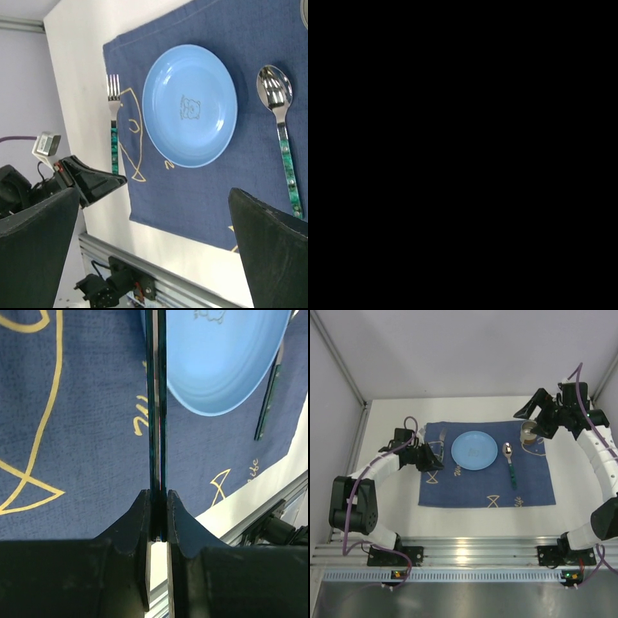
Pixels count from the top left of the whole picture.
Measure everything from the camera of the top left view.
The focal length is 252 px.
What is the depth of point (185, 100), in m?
0.438
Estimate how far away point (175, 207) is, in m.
0.518
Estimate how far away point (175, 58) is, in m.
0.421
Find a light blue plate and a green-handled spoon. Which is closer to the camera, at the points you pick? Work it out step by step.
Light blue plate: pixel (190, 106), depth ≈ 43.4 cm
Green-handled spoon: pixel (281, 128), depth ≈ 33.2 cm
Compare the depths: 33.2 < 43.4
Closer: green-handled spoon
